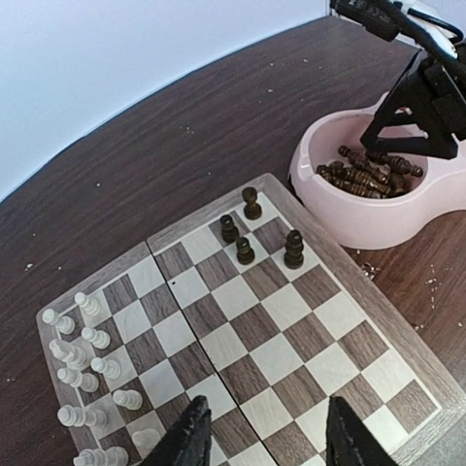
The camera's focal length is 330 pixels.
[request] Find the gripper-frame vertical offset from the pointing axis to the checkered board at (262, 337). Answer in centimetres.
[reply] down: 8.0
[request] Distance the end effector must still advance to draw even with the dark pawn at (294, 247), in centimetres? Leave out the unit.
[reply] 16.1
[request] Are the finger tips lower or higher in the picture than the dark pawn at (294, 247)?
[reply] lower
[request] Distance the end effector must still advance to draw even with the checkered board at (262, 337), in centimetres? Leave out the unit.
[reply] 13.0
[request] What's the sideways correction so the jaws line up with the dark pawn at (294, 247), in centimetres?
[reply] right: 1.9
